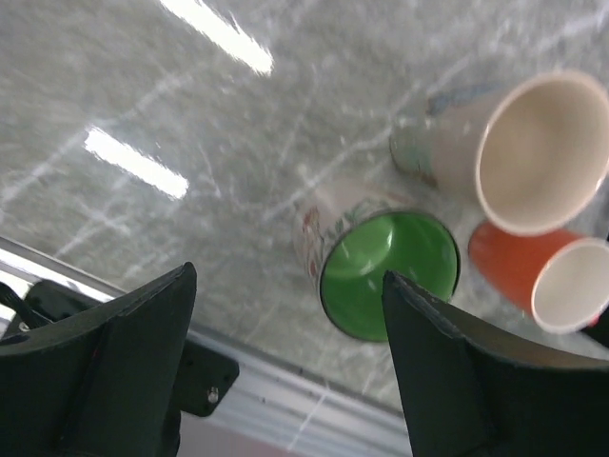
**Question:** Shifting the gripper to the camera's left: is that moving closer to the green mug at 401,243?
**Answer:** no

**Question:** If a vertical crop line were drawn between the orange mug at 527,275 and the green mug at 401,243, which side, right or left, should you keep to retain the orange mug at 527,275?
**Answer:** right

